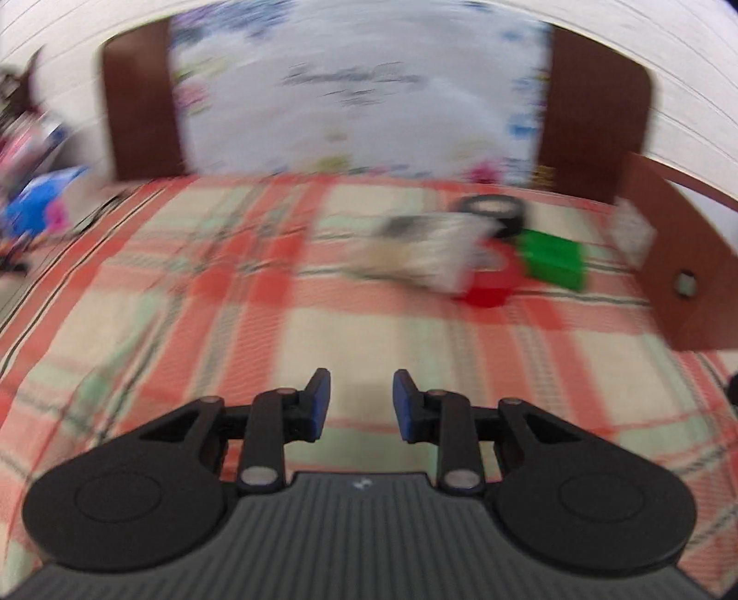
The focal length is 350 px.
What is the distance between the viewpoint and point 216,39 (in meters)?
0.296

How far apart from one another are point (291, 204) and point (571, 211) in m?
0.313

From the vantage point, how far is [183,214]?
12.32 inches

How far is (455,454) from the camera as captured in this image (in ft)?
0.222

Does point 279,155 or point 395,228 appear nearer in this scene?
point 395,228

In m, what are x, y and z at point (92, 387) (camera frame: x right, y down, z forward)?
(-0.156, 0.052, 0.151)

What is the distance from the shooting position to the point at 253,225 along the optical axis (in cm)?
28.8

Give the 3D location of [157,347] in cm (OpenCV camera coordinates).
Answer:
(-12.4, 3.0, 18.5)

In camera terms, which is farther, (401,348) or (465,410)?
(401,348)

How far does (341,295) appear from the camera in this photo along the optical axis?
22.3 centimetres

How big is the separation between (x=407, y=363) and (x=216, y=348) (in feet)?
0.360

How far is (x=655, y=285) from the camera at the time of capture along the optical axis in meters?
0.219

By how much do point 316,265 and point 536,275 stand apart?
0.168 metres

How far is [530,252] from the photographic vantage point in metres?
0.242

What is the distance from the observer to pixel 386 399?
0.165 m

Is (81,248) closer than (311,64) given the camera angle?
Yes

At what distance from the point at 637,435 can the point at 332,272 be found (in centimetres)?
22.8

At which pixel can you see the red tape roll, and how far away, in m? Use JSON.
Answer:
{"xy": [489, 286], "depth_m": 0.210}
